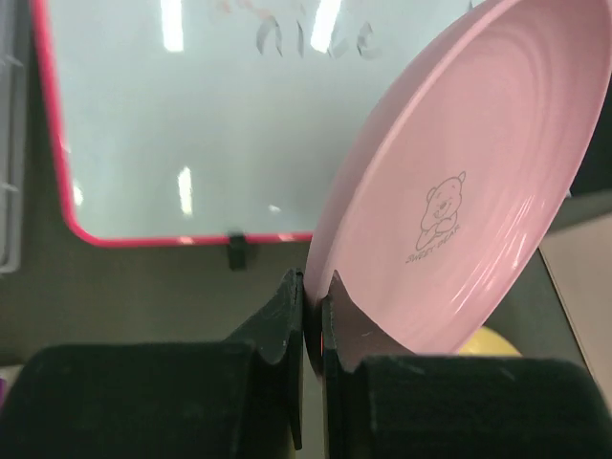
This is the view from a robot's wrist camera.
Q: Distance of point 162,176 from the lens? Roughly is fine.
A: Roughly 27 centimetres
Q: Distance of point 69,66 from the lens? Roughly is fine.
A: Roughly 23 centimetres
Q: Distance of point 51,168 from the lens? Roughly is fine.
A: Roughly 31 centimetres
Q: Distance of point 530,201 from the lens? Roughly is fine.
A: Roughly 22 centimetres
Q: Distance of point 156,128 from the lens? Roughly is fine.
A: Roughly 26 centimetres
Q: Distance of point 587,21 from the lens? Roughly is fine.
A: Roughly 15 centimetres
